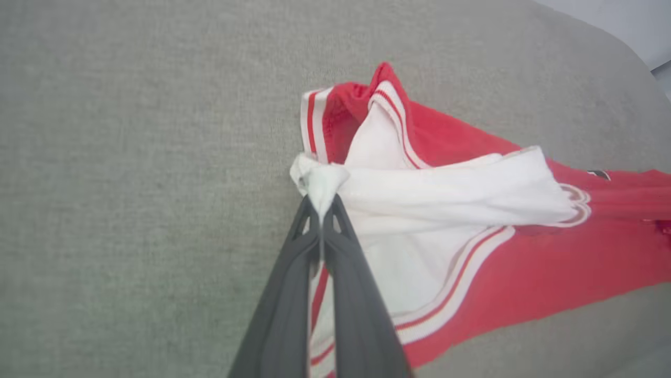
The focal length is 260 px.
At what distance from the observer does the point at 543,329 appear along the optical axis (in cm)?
19.1

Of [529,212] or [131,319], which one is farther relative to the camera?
[529,212]

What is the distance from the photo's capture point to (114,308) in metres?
0.12

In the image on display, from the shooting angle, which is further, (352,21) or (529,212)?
(352,21)

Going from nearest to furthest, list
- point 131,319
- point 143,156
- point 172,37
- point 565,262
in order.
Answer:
point 131,319 → point 143,156 → point 172,37 → point 565,262

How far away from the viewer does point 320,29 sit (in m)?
0.21

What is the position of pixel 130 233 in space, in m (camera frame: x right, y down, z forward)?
(-0.106, 0.028, 0.131)

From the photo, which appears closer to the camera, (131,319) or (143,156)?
(131,319)

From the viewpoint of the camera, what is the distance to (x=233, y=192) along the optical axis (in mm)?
150

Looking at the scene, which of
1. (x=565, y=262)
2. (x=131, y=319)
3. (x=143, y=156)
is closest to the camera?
(x=131, y=319)

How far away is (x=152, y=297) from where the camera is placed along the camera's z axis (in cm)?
12.6

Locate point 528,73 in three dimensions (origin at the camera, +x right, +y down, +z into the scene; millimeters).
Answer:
(212, -117, 274)

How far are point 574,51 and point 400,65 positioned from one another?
0.31 m

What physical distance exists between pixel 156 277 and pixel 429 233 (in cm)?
15.8

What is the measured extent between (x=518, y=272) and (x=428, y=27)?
23.7 cm

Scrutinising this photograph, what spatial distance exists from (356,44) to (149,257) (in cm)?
21.1

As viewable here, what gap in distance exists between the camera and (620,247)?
239 mm

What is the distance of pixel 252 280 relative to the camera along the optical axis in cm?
14.1

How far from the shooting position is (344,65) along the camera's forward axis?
0.668ft

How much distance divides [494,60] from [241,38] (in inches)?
9.81

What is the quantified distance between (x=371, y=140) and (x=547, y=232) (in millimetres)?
181

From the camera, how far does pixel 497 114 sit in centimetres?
23.4

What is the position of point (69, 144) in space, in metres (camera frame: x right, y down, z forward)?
(-0.146, -0.020, 0.135)
